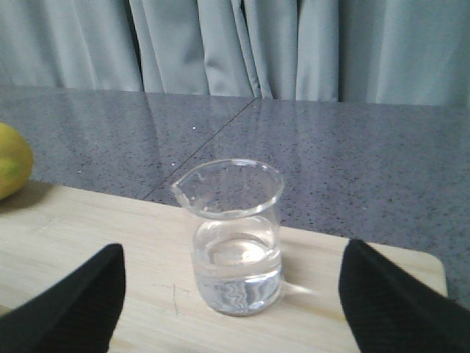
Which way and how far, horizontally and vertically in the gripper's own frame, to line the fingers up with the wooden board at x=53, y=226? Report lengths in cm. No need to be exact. 12 centimeters to the left and 5 centimeters down
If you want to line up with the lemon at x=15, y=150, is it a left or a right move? left
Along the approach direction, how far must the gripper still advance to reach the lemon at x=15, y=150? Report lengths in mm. 154 millimeters
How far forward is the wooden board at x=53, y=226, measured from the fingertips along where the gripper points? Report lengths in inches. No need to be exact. 5 inches
